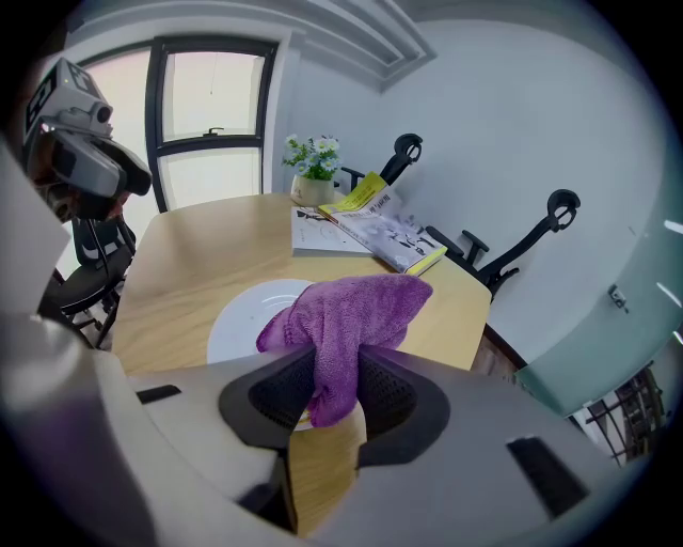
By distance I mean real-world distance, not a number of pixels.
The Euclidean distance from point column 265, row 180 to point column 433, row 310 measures 158.3 centimetres.
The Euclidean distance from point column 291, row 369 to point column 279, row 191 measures 149.2 centimetres.
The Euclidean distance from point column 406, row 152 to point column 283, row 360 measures 122.3 centimetres.
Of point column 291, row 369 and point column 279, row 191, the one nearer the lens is point column 291, row 369.
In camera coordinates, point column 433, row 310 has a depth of 21.9 centimetres.
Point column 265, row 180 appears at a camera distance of 127.3 centimetres.
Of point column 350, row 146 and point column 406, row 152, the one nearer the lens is point column 406, row 152.
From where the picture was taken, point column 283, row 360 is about 7.7 centimetres away.
